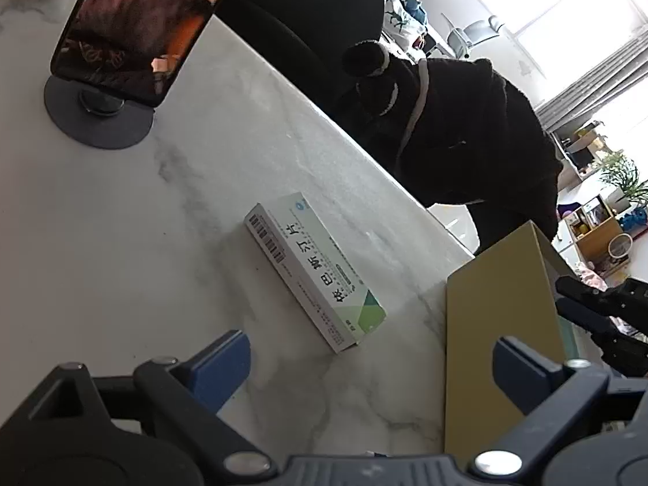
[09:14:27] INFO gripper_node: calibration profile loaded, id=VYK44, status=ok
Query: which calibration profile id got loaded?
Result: The loaded profile id is VYK44.
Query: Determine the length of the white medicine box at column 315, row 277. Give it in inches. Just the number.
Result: 4.4
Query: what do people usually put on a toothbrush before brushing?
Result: toothpaste
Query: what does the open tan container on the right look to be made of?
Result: cardboard
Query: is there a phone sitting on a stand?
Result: Yes, there's one on a round-based stand at the top left.
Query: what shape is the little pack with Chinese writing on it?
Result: It's a long, thin rectangular block.
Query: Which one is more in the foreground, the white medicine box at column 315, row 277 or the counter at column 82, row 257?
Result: counter
